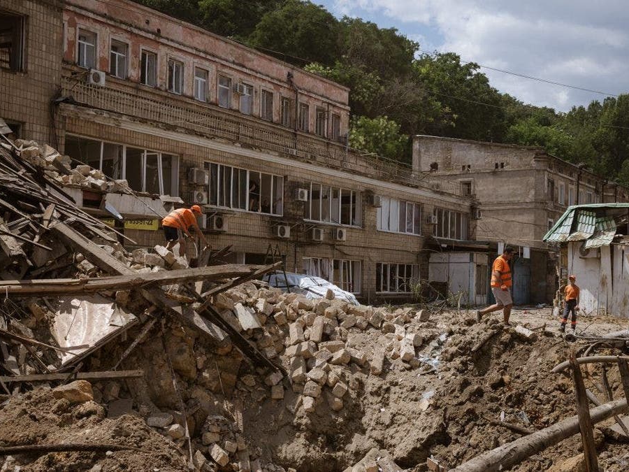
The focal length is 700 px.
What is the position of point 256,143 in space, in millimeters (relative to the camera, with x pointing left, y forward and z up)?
(1869, 22764, 2988)

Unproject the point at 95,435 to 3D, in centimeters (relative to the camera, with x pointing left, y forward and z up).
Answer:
(217, 693, -197)

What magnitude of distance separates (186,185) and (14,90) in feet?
17.4

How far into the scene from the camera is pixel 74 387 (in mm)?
7559

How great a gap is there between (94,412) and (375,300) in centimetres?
2078

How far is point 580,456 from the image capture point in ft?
27.9

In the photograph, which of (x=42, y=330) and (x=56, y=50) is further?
(x=56, y=50)

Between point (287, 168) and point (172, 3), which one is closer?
point (287, 168)

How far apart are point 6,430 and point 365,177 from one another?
71.7 feet

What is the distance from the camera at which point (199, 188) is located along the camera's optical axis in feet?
65.3

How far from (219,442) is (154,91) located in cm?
1666

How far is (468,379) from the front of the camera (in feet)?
35.5

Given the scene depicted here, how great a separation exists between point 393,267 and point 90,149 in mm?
15402

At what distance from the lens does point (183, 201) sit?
61.5 feet

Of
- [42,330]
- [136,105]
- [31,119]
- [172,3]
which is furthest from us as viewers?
[172,3]

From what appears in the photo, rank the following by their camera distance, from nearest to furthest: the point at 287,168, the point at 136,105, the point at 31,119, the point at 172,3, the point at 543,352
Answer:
the point at 543,352
the point at 31,119
the point at 136,105
the point at 287,168
the point at 172,3

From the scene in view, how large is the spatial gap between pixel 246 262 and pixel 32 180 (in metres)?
11.1

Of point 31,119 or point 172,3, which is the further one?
point 172,3

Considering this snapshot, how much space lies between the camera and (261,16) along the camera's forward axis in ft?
139

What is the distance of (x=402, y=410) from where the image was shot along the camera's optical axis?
10.5m

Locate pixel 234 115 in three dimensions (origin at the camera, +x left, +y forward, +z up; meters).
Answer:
(3.05, 26.73, 4.57)

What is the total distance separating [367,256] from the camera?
1097 inches

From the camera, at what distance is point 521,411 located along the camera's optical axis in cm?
1057
